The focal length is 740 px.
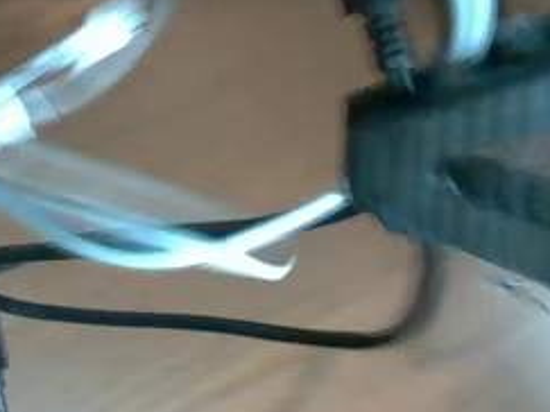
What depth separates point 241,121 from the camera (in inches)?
13.14

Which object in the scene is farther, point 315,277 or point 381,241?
point 381,241

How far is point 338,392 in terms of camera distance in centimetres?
35.2

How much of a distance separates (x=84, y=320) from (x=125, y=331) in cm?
1.8

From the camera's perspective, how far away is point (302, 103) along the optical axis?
353 mm

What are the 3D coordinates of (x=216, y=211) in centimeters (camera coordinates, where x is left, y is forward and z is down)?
(2.7, 32.2, 0.3)

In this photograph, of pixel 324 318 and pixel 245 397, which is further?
pixel 324 318

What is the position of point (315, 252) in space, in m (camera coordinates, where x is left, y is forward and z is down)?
(-0.018, 0.351, 0.022)

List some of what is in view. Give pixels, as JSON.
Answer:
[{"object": "black cable", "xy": [107, 313]}]

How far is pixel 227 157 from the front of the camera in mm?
328

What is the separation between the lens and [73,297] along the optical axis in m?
0.28

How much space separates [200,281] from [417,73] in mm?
210

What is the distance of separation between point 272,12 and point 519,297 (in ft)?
0.68

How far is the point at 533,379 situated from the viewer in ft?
1.40

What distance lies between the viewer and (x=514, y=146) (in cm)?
11.4

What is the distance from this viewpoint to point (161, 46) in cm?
31.5

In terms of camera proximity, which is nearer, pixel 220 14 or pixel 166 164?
pixel 166 164

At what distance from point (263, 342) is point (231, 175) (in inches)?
2.99
